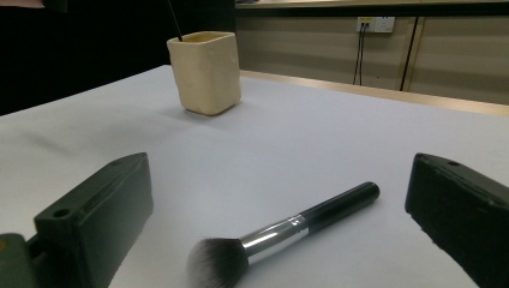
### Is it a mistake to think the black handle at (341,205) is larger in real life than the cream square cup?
yes

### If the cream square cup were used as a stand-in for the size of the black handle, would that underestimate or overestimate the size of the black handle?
overestimate

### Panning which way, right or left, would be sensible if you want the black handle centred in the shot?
right

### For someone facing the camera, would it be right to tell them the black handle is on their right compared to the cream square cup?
no

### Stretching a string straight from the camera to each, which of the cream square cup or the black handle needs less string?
the black handle

